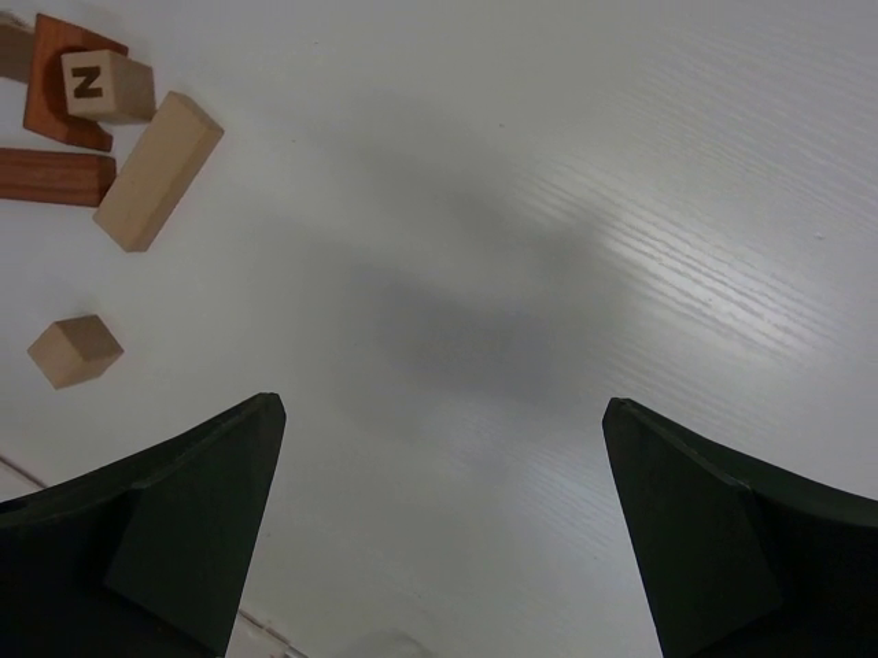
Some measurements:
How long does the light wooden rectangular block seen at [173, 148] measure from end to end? 8.9cm
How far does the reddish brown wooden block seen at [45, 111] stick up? 2.9cm
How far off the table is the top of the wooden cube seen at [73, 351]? 3.0cm
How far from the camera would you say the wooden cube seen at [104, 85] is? 27.2cm
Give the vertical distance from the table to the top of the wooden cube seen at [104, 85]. 2.9cm
